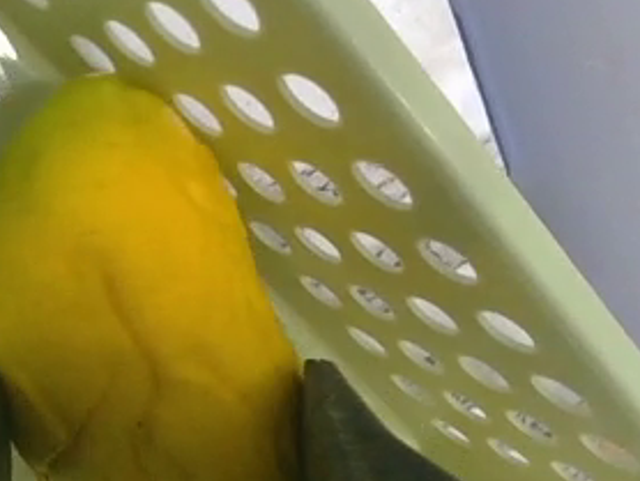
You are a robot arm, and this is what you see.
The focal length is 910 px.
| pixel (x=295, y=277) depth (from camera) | 16.0 centimeters |
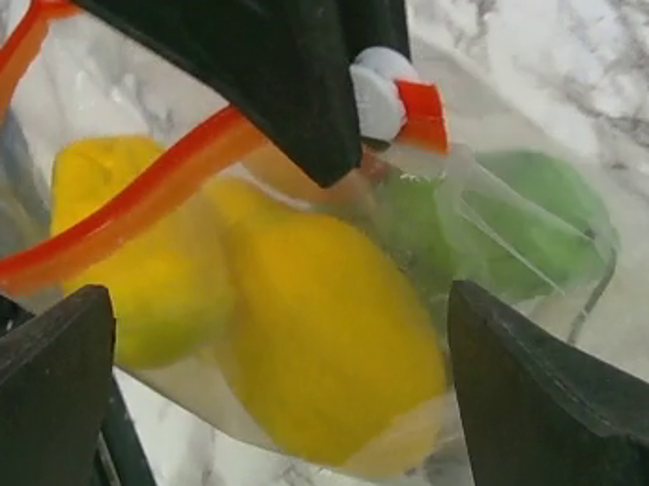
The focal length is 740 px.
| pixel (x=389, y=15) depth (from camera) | 12.9 centimeters |
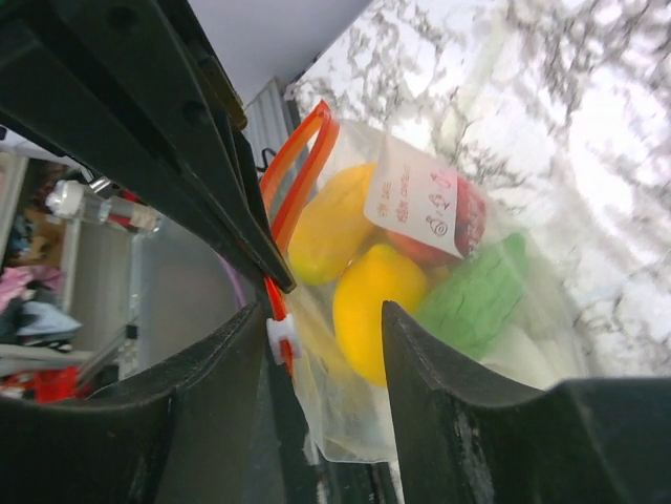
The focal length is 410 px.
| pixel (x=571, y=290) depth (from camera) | 32.7 centimeters |
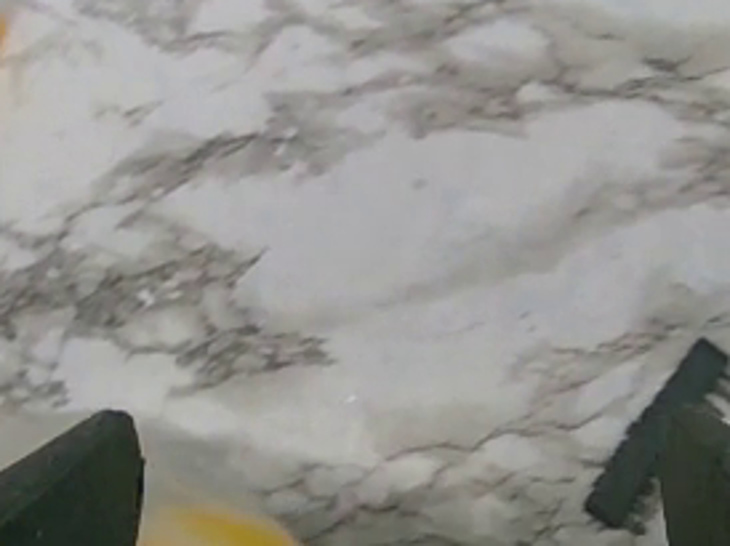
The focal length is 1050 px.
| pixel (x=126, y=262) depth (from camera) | 46.9 centimeters |
